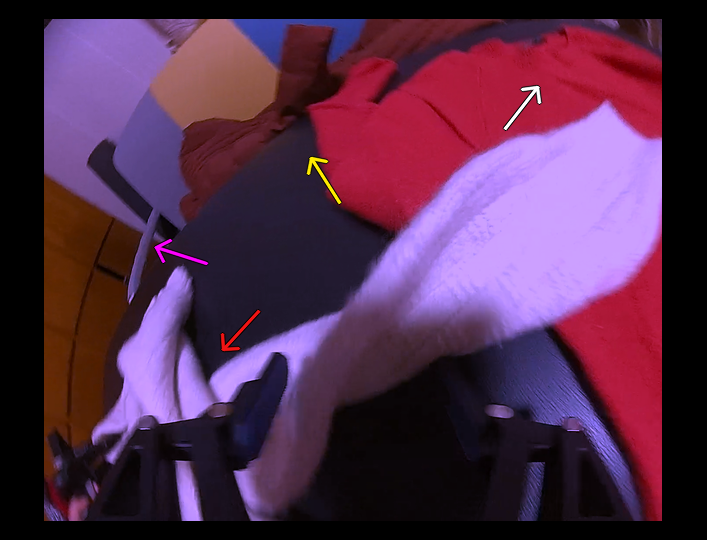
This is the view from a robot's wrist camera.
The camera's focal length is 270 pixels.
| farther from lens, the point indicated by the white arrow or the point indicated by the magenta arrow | The point indicated by the magenta arrow |
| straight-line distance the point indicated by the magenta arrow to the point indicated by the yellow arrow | 1.48 m |
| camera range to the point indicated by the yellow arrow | 0.27 m |
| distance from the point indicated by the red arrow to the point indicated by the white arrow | 0.37 m |
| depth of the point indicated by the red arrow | 0.22 m |
